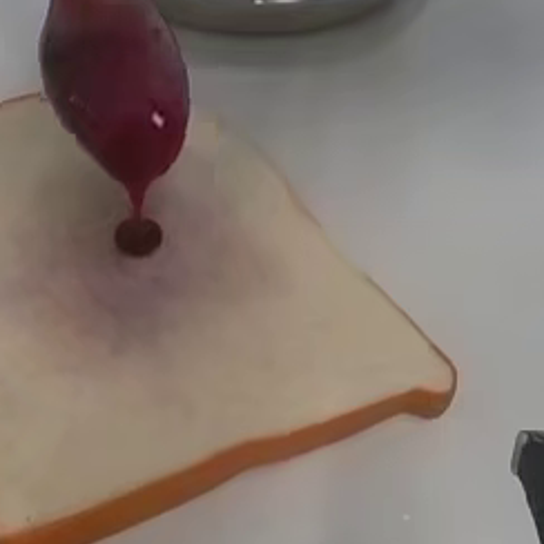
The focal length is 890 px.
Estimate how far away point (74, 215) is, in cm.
22.8
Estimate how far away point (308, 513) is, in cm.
18.5
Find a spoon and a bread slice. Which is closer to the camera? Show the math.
Spoon: pixel (110, 59), depth ~ 16.1 cm
Bread slice: pixel (114, 382), depth ~ 19.6 cm
Comparison: 16.1 < 19.6
Closer: spoon
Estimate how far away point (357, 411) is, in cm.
19.4
